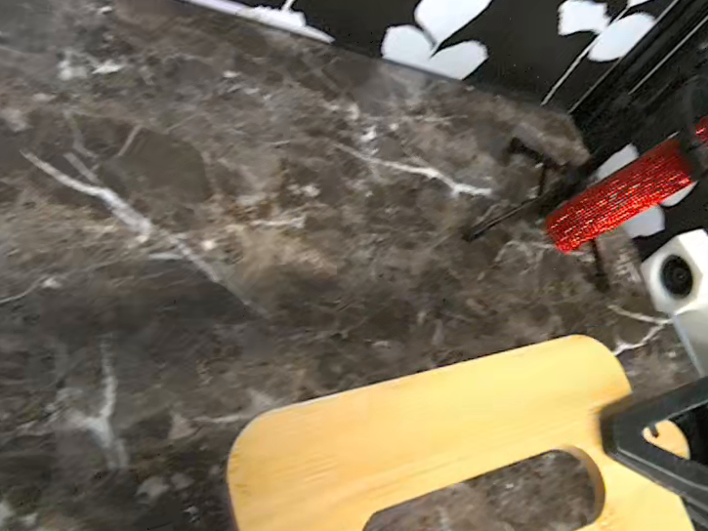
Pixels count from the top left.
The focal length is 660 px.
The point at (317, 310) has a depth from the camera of 47.4 centimeters.
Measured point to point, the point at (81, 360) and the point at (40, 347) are 2.0 centimeters apart.
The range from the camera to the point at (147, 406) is 37.6 centimeters.
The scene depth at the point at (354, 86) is 64.6 centimeters.
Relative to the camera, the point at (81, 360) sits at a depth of 37.4 centimeters.
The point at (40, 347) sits 36.8 centimeters from the camera.
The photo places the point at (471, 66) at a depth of 79.6 centimeters.
